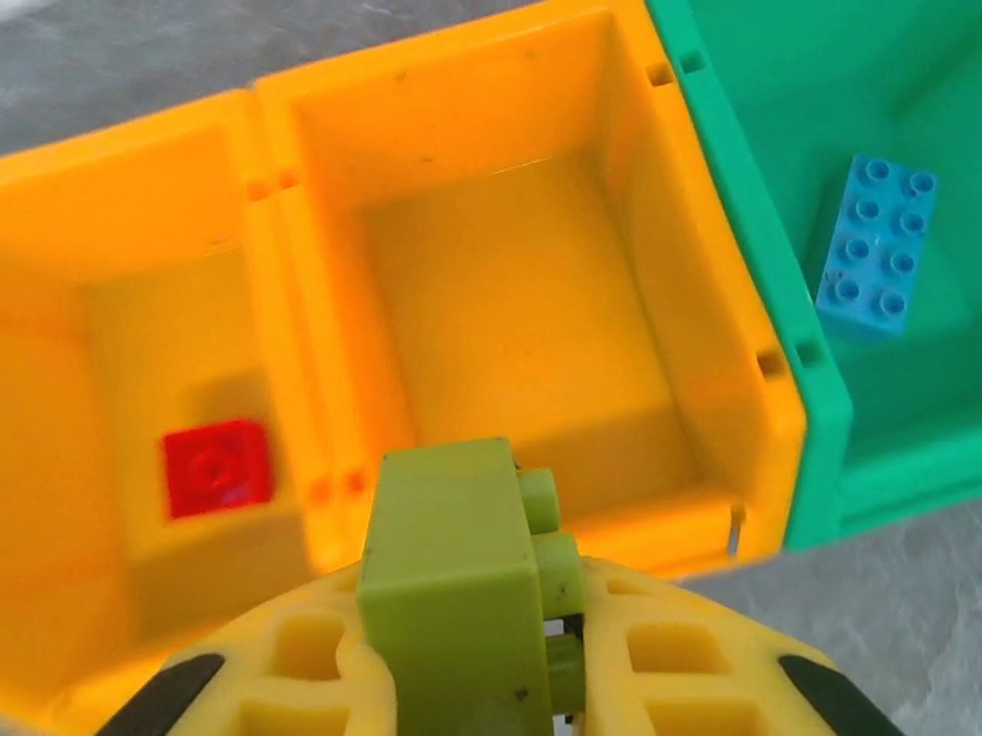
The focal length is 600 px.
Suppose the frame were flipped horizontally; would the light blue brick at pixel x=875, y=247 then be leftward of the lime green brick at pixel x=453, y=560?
yes

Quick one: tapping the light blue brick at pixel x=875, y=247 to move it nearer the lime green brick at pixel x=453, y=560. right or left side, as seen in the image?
right

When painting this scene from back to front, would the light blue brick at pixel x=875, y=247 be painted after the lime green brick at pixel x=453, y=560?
no

